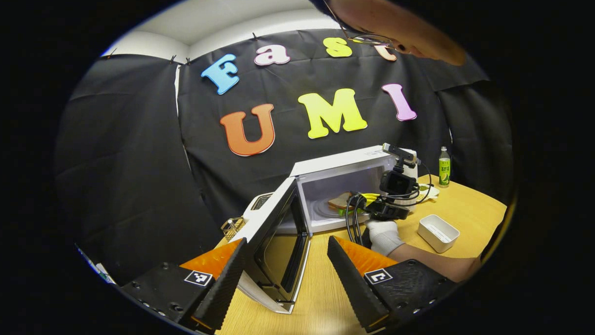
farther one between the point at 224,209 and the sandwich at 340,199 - The point at 224,209.
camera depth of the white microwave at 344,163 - 460 millimeters.
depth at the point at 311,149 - 862 millimeters.
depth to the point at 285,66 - 790 millimeters.
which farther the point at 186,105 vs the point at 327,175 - The point at 186,105.
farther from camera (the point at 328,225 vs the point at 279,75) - The point at 279,75.
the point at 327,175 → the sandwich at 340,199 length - 177 millimeters.
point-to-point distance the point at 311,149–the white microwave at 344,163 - 420 millimeters.
